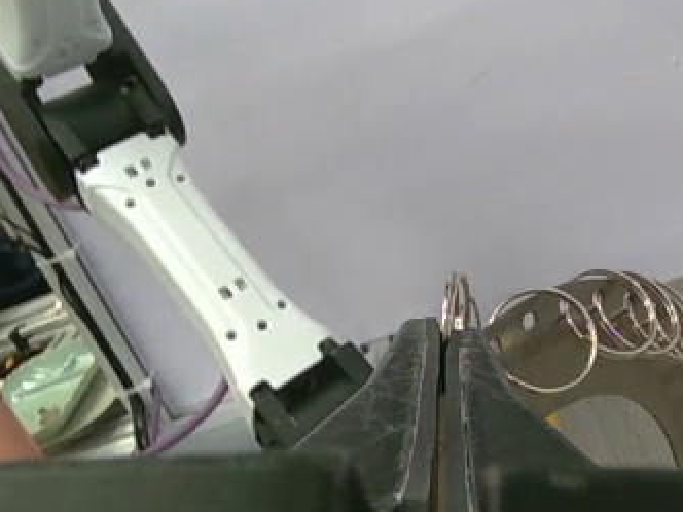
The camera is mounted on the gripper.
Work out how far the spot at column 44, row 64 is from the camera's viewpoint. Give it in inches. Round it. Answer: 20in
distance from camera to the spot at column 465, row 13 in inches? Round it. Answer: 26in
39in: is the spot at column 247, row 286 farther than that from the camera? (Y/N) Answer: N
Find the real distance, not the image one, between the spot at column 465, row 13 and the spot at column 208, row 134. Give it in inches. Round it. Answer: 10in
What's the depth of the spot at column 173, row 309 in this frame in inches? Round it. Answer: 31in
